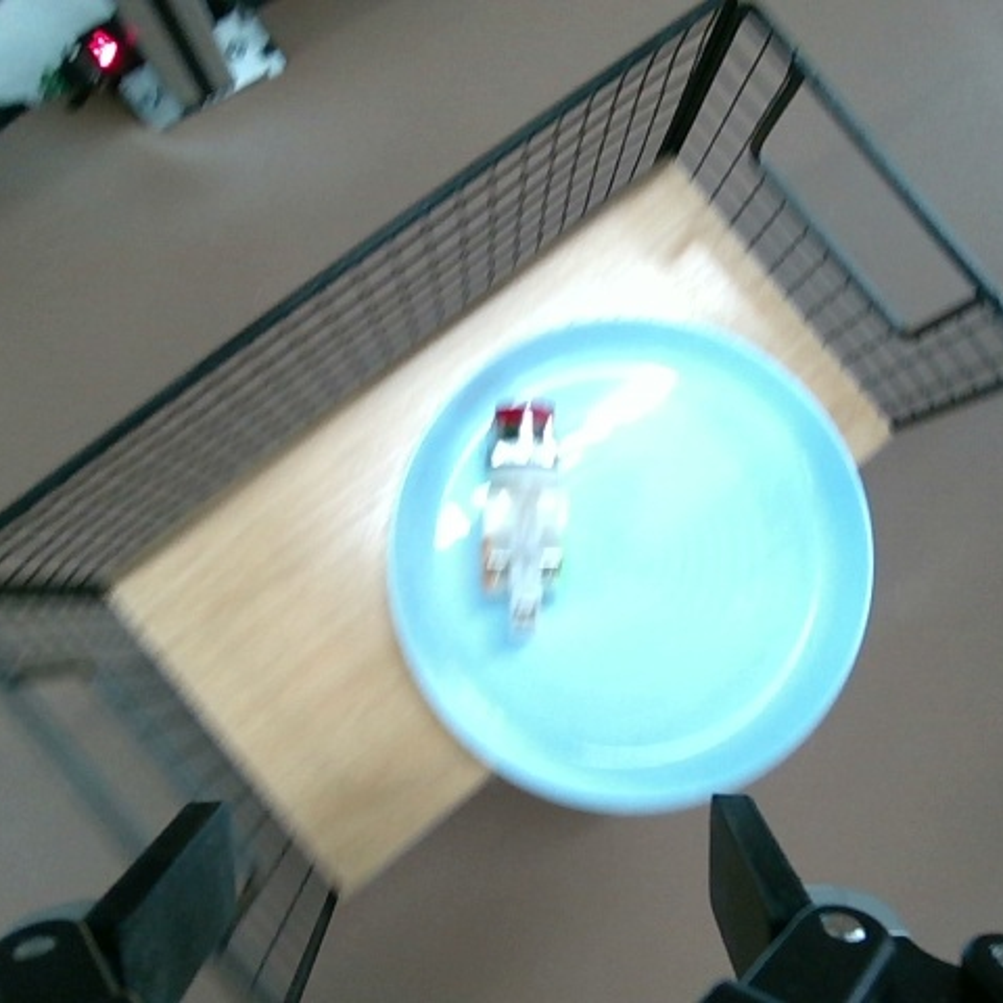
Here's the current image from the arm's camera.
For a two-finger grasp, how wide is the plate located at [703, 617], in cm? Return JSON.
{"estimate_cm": 18.4}
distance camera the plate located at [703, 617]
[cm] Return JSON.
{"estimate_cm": 31.6}
